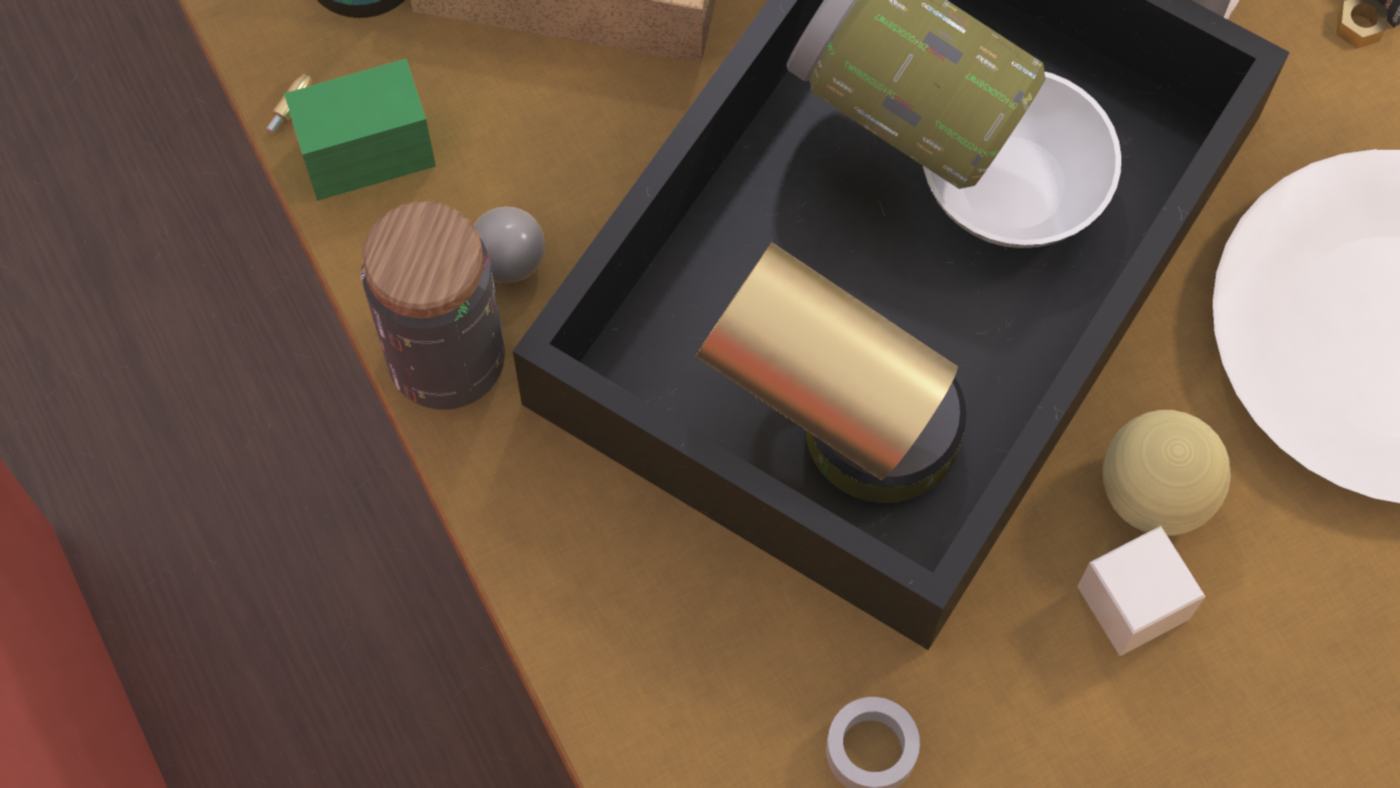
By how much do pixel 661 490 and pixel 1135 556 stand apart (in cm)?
25.6

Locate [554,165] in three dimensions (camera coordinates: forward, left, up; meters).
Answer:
(1.355, 0.084, 0.131)

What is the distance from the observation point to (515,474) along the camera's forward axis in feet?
4.21

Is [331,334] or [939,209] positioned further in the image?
[331,334]

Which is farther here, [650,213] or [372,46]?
[372,46]

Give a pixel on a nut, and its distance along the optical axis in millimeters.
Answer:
(1357,32), 1376 millimeters

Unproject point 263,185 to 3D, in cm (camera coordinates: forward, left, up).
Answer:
(215.3, 39.9, 19.1)

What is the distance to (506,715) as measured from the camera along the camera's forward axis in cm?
196.7

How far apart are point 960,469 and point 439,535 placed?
832 millimetres

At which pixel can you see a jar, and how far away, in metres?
(920, 79), 1.243 metres

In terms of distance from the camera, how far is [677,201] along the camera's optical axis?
1310 millimetres

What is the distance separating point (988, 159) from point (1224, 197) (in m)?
0.18

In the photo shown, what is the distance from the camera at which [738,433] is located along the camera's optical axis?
4.233ft

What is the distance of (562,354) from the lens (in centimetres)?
122.9

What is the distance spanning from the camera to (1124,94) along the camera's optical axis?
1372 mm

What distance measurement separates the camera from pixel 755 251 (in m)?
1.33

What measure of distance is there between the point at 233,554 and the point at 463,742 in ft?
0.86

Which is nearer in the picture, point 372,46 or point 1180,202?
point 1180,202

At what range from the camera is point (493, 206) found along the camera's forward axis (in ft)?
4.41
